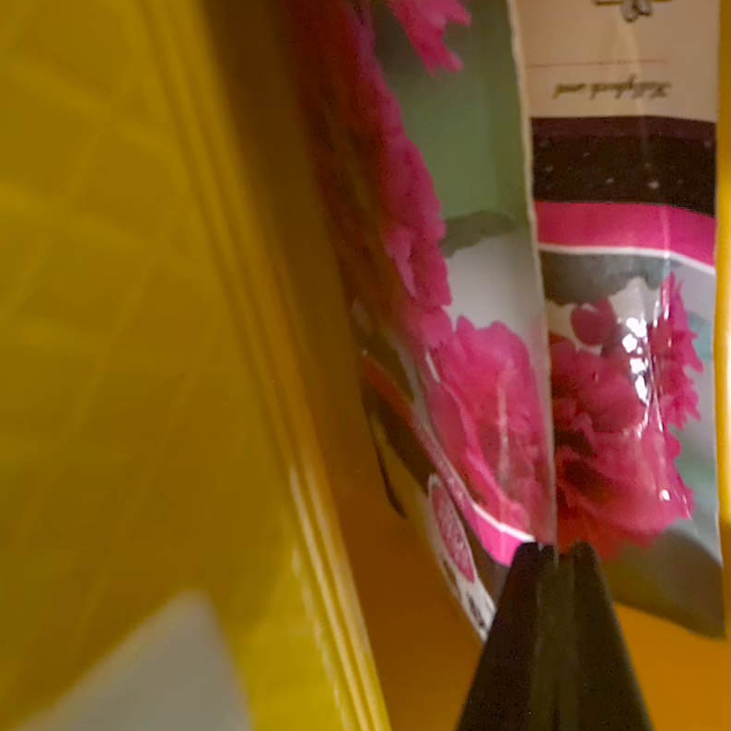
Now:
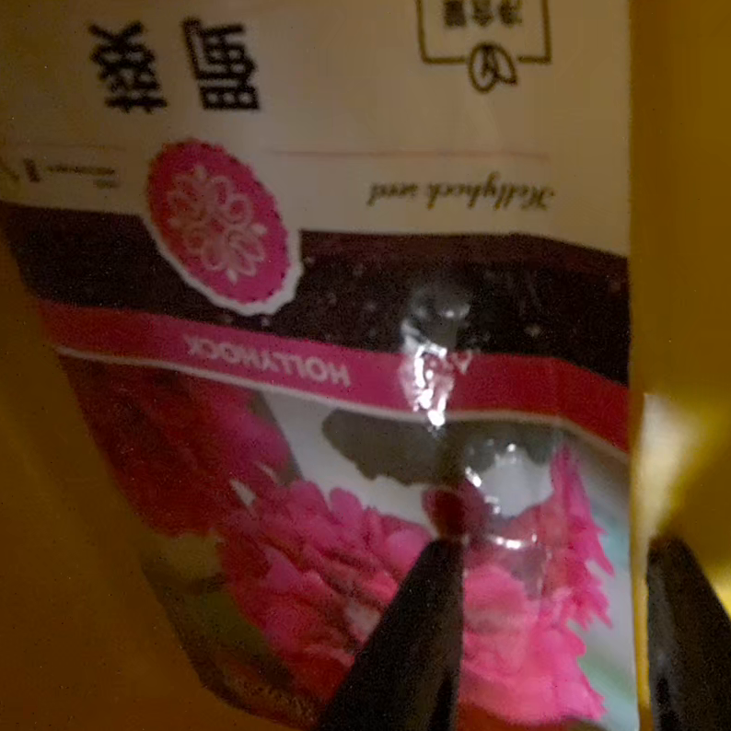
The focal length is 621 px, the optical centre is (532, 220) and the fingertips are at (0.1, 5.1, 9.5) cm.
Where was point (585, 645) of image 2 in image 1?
[681, 444]
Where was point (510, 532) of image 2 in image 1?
[632, 350]
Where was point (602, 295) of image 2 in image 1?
[699, 152]
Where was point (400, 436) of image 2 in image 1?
[561, 265]
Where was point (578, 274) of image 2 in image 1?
[683, 140]
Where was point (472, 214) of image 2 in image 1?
[618, 103]
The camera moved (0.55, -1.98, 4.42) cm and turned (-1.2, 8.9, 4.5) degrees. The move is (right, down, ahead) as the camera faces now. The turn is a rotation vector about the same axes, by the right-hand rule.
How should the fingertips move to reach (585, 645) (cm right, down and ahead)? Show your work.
Same point in image 1: (681, 444)
Lens distortion: small
Without the rotation = (681, 444) rotated by (1.2, -8.9, -4.5) degrees = (597, 416)
Shift in y = 416 − 645 = -229 px
Pixels from centre = 416 − 220 = 196 px
Depth = (focal length × move down − pixels from centre × move ahead) / shift = (621 × (-1.98) − 196 × 4.42) / (-229) = (-1229.58 − 866.32) / (-229) = -2095.9 / (-229) = 9.2 cm
Right of the camera ≈ 0.8 cm
Down from the camera ≈ 5.9 cm
Offset = (right, down, depth) − fingertips = (0.8, 5.9, 9.2) − (0.1, 5.1, 9.5) = (0.7, 0.8, -0.3) cm
Between the fingers? yes
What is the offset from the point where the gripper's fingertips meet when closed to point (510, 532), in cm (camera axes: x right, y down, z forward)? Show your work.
Same point in image 1: (632, 350)
Lens distortion: small
Without the rotation = (632, 350) rotated by (1.2, -8.9, -4.5) degrees = (544, 330)
Shift in y = 330 − 532 = -202 px
Pixels from centre = 330 − 220 = 110 px
Depth = (focal length × move down − pixels from centre × move ahead) / shift = (621 × (-1.98) − 110 × 4.42) / (-202) = (-1229.58 − 486.2) / (-202) = -1715.78 / (-202) = 8.5 cm
Right of the camera ≈ -0.3 cm
Down from the camera ≈ 4.0 cm
Offset = (right, down, depth) − fingertips = (-0.3, 4.0, 8.5) − (0.1, 5.1, 9.5) = (-0.4, -1.1, -1.0) cm
Between the fingers? maybe
